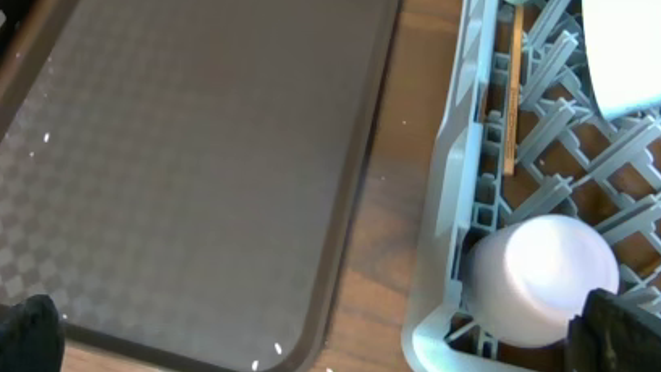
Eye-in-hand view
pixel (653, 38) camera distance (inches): 12.3
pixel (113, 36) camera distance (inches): 17.4
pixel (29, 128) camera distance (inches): 16.1
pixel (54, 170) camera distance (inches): 15.7
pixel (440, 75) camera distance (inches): 17.1
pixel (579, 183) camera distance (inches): 15.2
